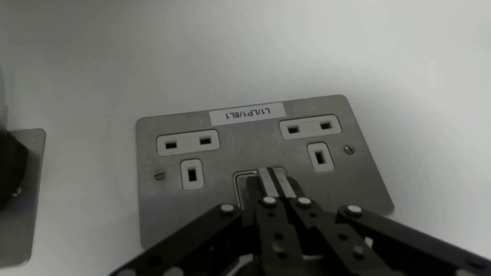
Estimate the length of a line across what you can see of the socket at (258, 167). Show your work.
Physical size ≈ 14.7 cm
Edges: (137, 184), (370, 152)
Apparent size = √((370 - 137)² + (184 - 152)²) = 235 px
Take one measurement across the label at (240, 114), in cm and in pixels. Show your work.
Physical size ≈ 5.1 cm
Edges: (210, 118), (284, 109)
Apparent size = √((284 - 210)² + (118 - 109)²) = 75 px
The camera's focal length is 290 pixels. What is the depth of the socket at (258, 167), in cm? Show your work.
Depth = focal length × physical size / apparent size = 290 × 14.7 / 235 = 18.1 cm
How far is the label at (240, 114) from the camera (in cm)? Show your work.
Depth = focal length × physical size / apparent size = 290 × 5.1 / 75 = 19.7 cm
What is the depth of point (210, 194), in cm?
17.5
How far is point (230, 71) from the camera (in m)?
0.217
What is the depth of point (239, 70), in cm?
21.7
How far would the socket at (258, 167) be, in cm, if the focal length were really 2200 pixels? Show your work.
Depth = focal length × physical size / apparent size = 2200 × 14.7 / 235 = 137.6 cm
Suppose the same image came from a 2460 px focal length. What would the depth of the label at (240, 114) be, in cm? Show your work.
Depth = focal length × physical size / apparent size = 2460 × 5.1 / 75 = 167.3 cm
